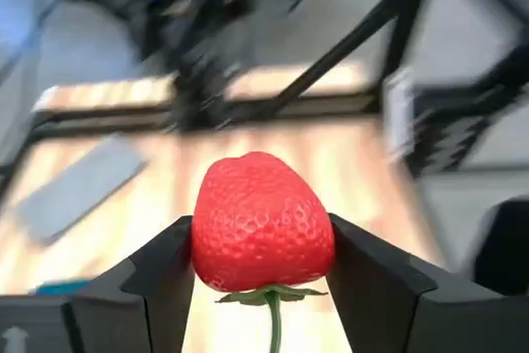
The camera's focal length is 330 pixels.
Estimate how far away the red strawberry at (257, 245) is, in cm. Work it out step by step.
Actual span ≈ 4.0 cm
Opposite edges: (215, 290), (311, 188)
Apparent span = √((311 - 215)² + (290 - 188)²) = 140 px
Depth = focal length × actual span / apparent span = 330 × 4.0 / 140 = 9.4 cm
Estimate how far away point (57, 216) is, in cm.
57.1
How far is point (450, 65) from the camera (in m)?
2.01
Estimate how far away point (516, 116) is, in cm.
173.7
